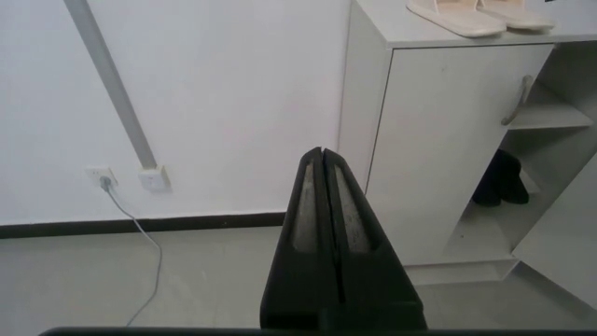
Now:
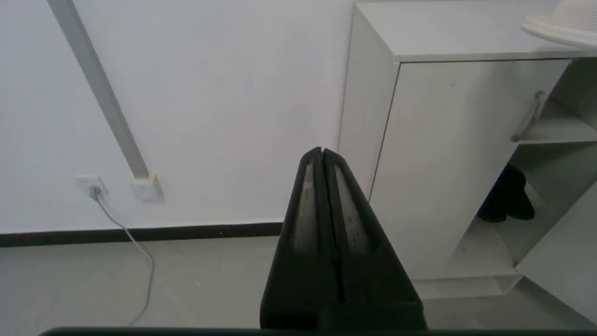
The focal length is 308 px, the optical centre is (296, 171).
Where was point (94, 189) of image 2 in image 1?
[104, 180]
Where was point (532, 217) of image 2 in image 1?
[526, 201]
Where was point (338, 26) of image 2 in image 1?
[336, 19]
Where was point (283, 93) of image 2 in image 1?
[285, 85]
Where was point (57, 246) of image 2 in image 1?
[68, 237]
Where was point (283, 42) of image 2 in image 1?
[284, 35]
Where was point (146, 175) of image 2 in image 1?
[154, 166]
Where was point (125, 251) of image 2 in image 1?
[134, 241]
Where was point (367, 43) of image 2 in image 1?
[363, 33]
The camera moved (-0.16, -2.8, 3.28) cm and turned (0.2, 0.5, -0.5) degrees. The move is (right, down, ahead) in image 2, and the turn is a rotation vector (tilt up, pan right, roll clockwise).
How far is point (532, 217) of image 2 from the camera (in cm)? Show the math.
Same point in image 1: (526, 201)
Lens distortion: small
Corrected for the turn = (526, 201) rotated by (-0.2, -0.5, 0.5) degrees = (522, 204)
Parallax in y = 204 - 217 = -13 px
Pixels from centre = 204 - 171 = 33 px
Depth = (focal length * move down - pixels from centre * move ahead) / parallax = (308 * (-2.8) - 33 * 3.28) / (-13) = (-862.4 - 108.24) / (-13) = -970.64 / (-13) = 74.7 cm
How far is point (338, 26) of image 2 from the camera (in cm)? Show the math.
Same point in image 1: (336, 19)
Lens distortion: small
Corrected for the turn = (336, 19) rotated by (-0.2, -0.5, 0.5) degrees = (335, 21)
Parallax in y = 21 - 26 = -5 px, too small to triangulate
Estimated depth: about 65.7 cm
